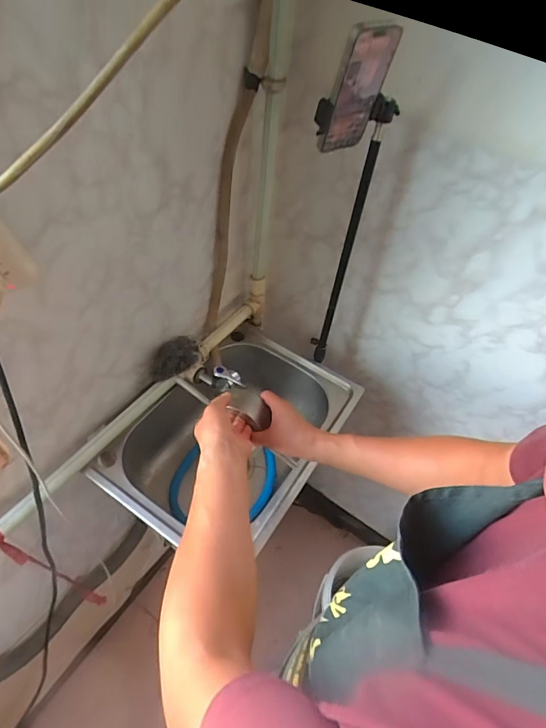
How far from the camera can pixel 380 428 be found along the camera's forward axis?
1090 millimetres

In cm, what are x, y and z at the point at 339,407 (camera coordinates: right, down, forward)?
(13.7, 9.0, 86.9)

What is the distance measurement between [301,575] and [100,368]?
103.1cm

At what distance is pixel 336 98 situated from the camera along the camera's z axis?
1.646ft

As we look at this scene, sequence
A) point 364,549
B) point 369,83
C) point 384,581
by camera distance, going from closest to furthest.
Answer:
point 384,581
point 369,83
point 364,549

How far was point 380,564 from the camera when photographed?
395mm

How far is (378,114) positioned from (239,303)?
47.1cm

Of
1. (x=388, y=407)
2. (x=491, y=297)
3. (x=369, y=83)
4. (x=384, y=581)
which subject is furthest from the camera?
(x=388, y=407)

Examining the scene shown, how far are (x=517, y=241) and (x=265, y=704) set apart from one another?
2.249 ft

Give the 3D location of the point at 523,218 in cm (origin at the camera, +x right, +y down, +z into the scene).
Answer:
(38.0, -22.1, 64.1)

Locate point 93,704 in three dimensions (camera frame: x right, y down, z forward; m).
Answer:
(-0.493, 0.936, 1.161)

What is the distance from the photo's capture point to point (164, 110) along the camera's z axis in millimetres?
586

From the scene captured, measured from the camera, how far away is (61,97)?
16.66 inches

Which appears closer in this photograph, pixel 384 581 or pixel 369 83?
pixel 384 581

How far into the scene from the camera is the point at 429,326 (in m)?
0.84

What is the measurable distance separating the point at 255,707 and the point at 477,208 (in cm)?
71.5

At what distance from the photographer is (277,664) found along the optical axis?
49.93 inches

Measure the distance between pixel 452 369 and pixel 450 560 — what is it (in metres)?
0.58

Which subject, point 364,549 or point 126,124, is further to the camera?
point 364,549

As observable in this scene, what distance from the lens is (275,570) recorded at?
4.448ft

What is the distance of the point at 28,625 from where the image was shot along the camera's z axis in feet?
2.84

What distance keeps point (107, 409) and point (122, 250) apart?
11.72 inches
